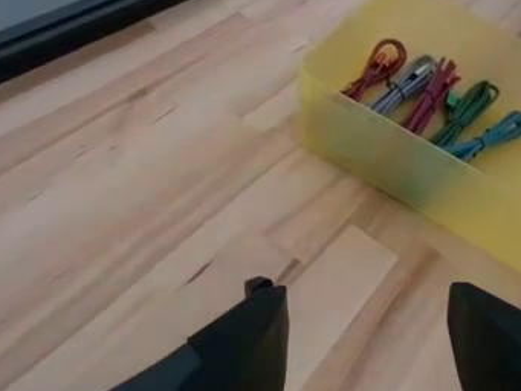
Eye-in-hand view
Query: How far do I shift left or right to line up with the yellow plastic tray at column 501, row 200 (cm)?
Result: Centering the tool tip on the yellow plastic tray at column 501, row 200 calls for a sideways translation of 9.8 centimetres to the right.
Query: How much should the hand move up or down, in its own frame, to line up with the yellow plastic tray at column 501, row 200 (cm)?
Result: In gripper coordinates, the vertical correction needed to align with the yellow plastic tray at column 501, row 200 is 3.9 centimetres down.
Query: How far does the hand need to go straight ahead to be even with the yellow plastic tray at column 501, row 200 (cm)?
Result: Along the gripper's pointing direction, the yellow plastic tray at column 501, row 200 lies ahead of the fingertips by 20.6 centimetres.
